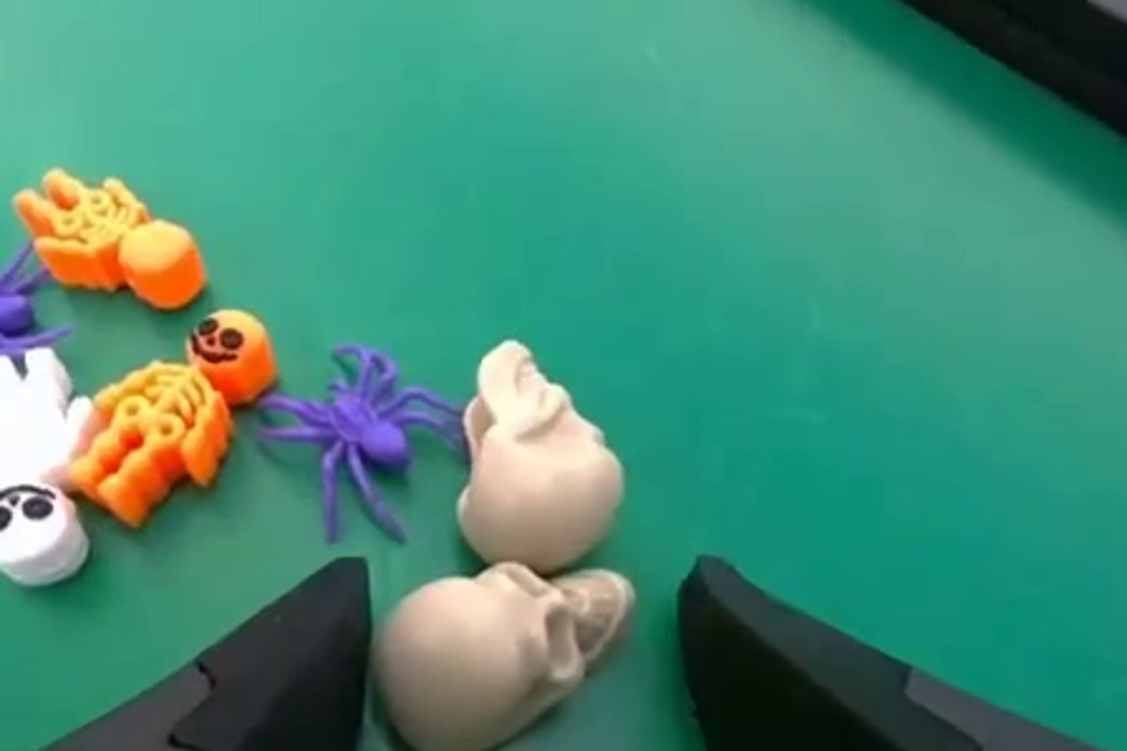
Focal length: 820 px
Suppose the frame were flipped horizontally; would the beige skull then be rightward of the white skeleton?
A: yes
B: no
B
Someone told to hand over the right one of the purple spider and the white skeleton, as seen in this photo, gives the purple spider. Was that wrong?
A: yes
B: no
B
To hold on to the purple spider with a single half-width crop, which side should I cut away, right or left?
A: right
B: left
A
